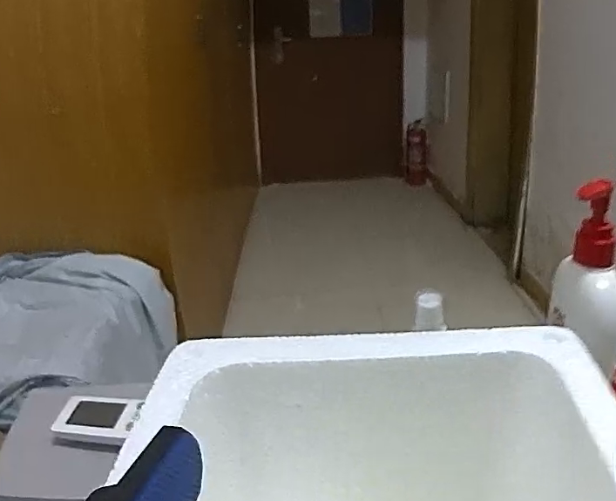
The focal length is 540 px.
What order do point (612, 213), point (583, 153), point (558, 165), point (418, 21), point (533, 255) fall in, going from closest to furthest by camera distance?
point (612, 213) → point (583, 153) → point (558, 165) → point (533, 255) → point (418, 21)

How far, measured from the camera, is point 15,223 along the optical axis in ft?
4.33

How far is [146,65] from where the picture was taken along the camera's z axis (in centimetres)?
120.3

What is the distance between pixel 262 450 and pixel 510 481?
0.11 metres

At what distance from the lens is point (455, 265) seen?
96.48 inches

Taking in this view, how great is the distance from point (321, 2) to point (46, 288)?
2.93 meters

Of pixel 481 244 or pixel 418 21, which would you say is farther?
pixel 418 21

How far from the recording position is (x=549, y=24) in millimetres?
1683

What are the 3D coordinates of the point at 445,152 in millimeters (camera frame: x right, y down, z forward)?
(848, -618, 3246)

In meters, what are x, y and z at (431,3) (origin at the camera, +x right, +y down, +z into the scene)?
(0.772, -1.675, 3.281)

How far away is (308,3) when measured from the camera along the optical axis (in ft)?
11.26

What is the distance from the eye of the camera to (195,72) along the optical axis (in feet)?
5.80

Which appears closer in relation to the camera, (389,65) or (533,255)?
(533,255)

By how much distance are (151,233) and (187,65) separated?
0.62m

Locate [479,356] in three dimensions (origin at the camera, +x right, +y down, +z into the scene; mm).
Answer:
(67, 42, 202)

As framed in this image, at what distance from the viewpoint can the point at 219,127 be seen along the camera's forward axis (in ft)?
7.40

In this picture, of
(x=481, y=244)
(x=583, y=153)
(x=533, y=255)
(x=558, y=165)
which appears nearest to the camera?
(x=583, y=153)

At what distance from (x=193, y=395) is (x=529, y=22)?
2161 millimetres

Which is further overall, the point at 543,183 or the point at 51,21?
the point at 543,183

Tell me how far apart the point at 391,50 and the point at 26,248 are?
2.93 meters

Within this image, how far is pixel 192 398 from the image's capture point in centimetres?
19.7

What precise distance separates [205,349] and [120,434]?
0.22 metres

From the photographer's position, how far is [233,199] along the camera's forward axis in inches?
102.03
